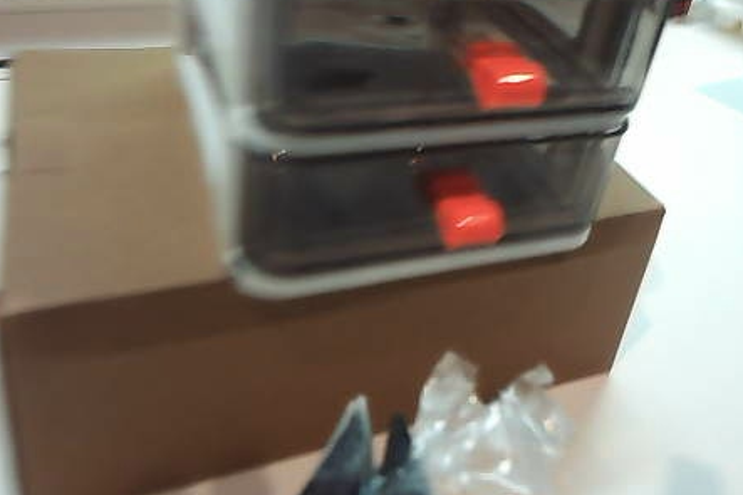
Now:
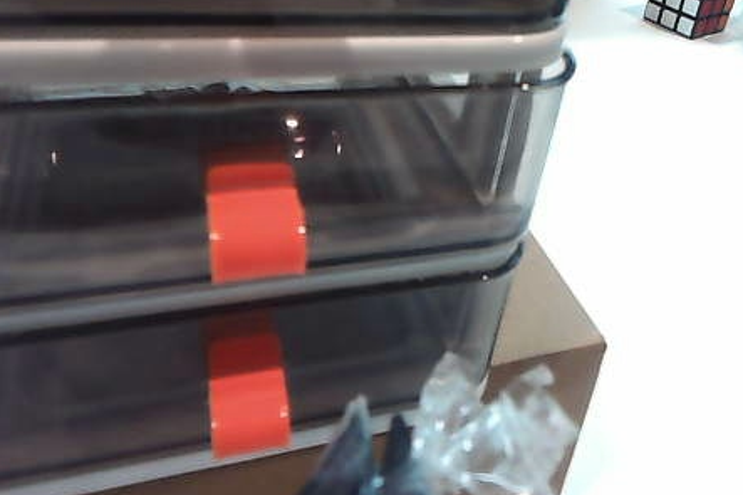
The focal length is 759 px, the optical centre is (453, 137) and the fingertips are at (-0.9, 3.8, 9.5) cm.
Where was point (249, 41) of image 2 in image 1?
out of view
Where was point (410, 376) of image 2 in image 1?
[542, 218]
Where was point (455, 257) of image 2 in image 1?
[595, 118]
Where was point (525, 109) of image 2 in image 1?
[637, 19]
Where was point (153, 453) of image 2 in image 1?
[399, 257]
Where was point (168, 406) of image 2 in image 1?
[404, 225]
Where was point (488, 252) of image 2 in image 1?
[615, 116]
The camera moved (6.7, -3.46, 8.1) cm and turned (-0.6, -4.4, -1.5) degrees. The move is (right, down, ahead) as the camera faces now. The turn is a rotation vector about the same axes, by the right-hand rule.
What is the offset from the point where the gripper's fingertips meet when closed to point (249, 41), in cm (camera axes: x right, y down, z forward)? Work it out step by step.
Match in image 1: out of view, so can't triangulate
Estimated depth ≈ 13.0 cm
Right of the camera = (x − centre x) × depth ÷ focal length = (249 − 453) × 13.0 ÷ 759 = -3.5 cm
Down from the camera = (y − centre y) × depth ÷ focal length = (41 − 137) × 13.0 ÷ 759 = -1.6 cm
Offset = (right, down, depth) − fingertips = (-3.5, -1.6, 13.0) − (-0.9, 3.8, 9.5) = (-2.6, -5.4, 3.5) cm
Would the fingertips close on that exact spot? no
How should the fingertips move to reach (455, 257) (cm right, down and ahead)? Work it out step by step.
Match in image 1: (595, 118)
Lens distortion: small
Without the rotation = (595, 118) rotated by (0.6, 4.4, 1.5) degrees = (657, 114)
Disparity in x = 657 − 455 = 202 px
Pixels from centre = 657 − 453 = 204 px
Depth = (focal length × move right − pixels from centre × move ahead) ÷ disparity = (759 × 6.7 − 204 × 8.1) ÷ 202 = (5085.3 − 1652.4) ÷ 202 = 3432.9 ÷ 202 = 17.0 cm
Right of the camera = (x − centre x) × depth ÷ focal length = (455 − 453) × 17.0 ÷ 759 = 0.0 cm
Down from the camera = (y − centre y) × depth ÷ focal length = (257 − 137) × 17.0 ÷ 759 = 2.7 cm
Offset = (right, down, depth) − fingertips = (0.0, 2.7, 17.0) − (-0.9, 3.8, 9.5) = (0.9, -1.1, 7.5) cm
Would the fingertips close on that exact spot? no
